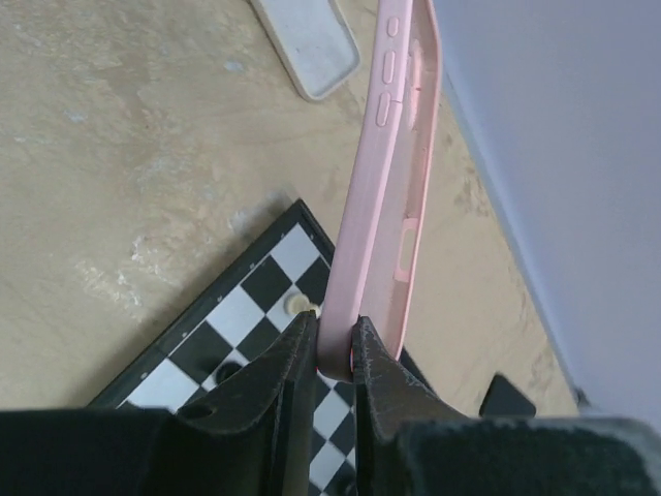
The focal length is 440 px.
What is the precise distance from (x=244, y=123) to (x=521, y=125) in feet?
1.061

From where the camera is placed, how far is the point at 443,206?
20.33 inches

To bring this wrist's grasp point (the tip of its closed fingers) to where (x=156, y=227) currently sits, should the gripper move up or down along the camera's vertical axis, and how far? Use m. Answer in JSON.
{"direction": "up", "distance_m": 0.040}

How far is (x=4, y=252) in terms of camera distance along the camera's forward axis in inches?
10.80

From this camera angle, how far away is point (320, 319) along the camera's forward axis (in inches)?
5.24

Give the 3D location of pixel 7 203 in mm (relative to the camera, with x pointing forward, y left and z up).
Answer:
(273, 191, 27)

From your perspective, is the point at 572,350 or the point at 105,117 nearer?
the point at 105,117

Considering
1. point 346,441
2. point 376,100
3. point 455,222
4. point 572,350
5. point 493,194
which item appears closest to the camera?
point 376,100

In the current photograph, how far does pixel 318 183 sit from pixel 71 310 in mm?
216

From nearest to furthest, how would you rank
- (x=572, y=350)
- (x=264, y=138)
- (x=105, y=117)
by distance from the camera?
(x=105, y=117), (x=264, y=138), (x=572, y=350)

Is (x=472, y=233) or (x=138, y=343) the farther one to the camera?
(x=472, y=233)

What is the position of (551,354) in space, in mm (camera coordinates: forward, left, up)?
(721, -372, -180)

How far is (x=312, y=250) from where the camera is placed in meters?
0.384

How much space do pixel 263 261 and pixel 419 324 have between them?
23.3cm

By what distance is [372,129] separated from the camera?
5.48 inches

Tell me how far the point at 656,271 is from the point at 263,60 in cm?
51.3

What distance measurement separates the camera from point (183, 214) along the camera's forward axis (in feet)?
1.099

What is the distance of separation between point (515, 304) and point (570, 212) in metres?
0.164

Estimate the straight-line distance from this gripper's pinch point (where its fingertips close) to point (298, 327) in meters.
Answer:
0.023

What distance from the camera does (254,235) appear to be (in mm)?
372

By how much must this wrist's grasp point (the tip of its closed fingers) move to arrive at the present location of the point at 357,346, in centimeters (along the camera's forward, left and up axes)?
(-3.5, -0.6, 0.0)

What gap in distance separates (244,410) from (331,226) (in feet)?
1.144

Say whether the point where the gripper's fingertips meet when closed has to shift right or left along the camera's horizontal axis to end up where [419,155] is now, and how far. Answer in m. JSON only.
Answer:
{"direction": "right", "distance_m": 0.041}

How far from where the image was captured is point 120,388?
0.988ft

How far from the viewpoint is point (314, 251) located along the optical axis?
385mm

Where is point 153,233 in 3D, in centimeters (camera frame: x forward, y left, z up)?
(32.4, 12.6, 1.1)

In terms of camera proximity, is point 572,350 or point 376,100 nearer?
point 376,100
